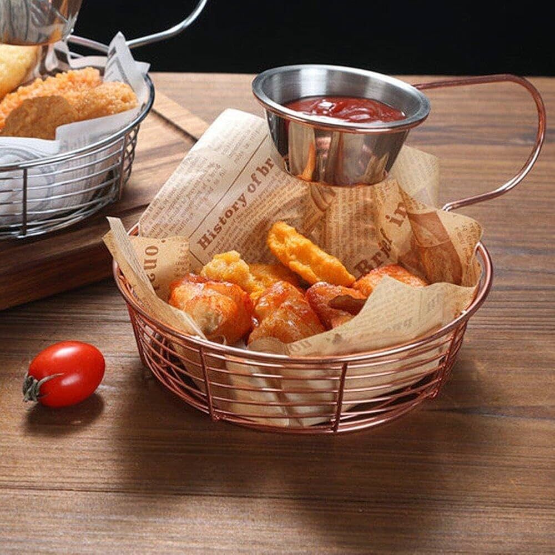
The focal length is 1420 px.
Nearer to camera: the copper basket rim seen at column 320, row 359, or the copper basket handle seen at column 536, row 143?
the copper basket rim
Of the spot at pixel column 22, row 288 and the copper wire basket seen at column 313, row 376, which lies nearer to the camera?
the copper wire basket seen at column 313, row 376
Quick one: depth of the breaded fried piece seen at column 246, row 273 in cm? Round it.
56 cm
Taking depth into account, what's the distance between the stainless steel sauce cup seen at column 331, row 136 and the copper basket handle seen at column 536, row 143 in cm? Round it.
10 cm
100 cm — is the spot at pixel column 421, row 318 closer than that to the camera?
yes
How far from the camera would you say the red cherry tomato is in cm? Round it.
52 cm
